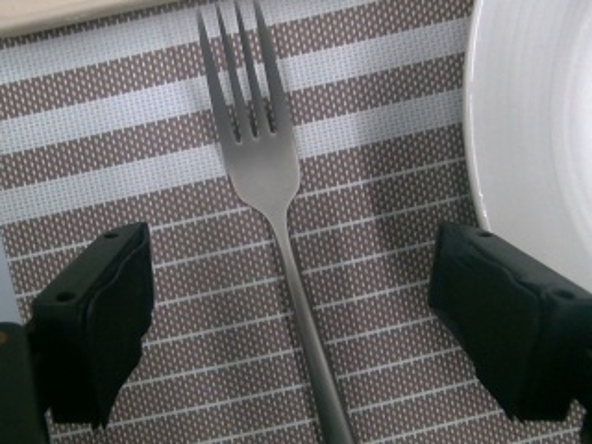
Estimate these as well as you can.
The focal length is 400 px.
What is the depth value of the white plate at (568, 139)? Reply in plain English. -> 13.3 cm, roughly.
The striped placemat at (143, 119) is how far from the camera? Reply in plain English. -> Estimated at 12.8 cm.
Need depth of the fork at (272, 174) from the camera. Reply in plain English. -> Approximately 13.3 cm.
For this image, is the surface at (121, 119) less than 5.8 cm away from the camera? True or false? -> false
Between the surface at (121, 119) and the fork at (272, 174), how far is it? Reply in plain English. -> About 5.3 cm apart.
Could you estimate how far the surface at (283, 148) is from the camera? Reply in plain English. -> Roughly 13.3 cm.
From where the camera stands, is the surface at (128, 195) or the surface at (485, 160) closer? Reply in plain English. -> It's the surface at (485, 160).
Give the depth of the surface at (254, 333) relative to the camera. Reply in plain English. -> Somewhere near 13.7 cm.
